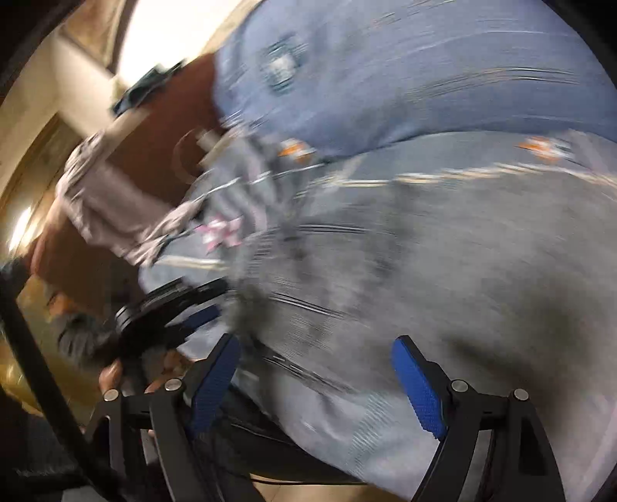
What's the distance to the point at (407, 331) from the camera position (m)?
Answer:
0.171 m
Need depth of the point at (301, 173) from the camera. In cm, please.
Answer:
48.5 cm
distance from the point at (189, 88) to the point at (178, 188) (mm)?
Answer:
351 mm
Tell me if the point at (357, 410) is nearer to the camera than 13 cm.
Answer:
no
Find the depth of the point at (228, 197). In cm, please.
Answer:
45.1 cm
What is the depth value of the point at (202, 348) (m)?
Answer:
0.338 m
